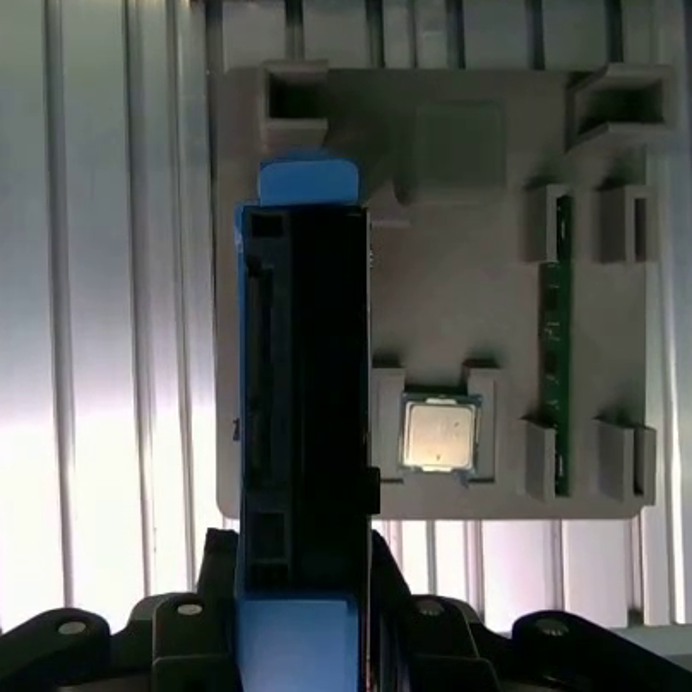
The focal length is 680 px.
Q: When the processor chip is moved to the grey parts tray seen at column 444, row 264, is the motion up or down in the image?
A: up
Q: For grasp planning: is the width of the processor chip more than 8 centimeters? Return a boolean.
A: false
